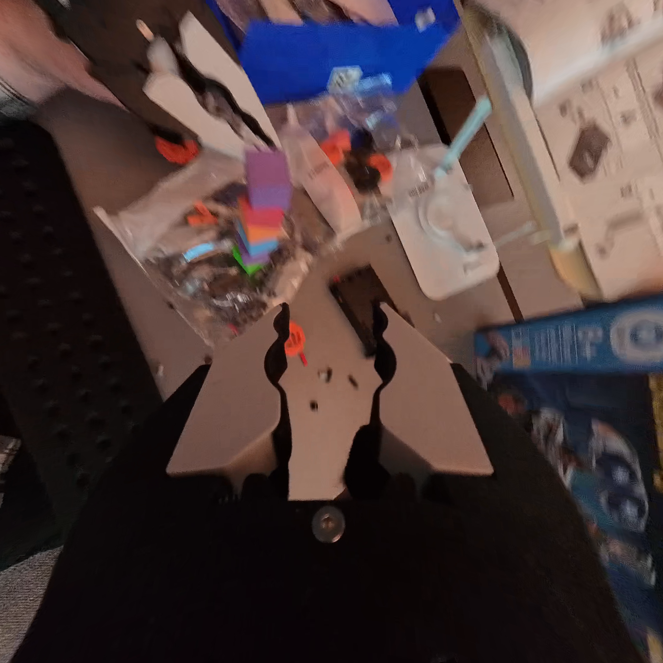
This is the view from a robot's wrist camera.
(1) Can you estimate how far the surface at x=651, y=68 is from the surface at x=39, y=583? Measure in mm.
Solution: roughly 1445 mm
(2) Depth check: which is nearer the camera, the surface at x=349, y=592 or the surface at x=268, y=156?
Solution: the surface at x=349, y=592
(3) whats closer to the camera the surface at x=653, y=201 or the surface at x=78, y=108
Solution: the surface at x=653, y=201
(4) What's the camera's distance to the surface at x=39, y=583? Measure in mm.
Solution: roughly 738 mm
(5) depth of the surface at x=651, y=68
Measure in mm.
Solution: roughly 218 mm
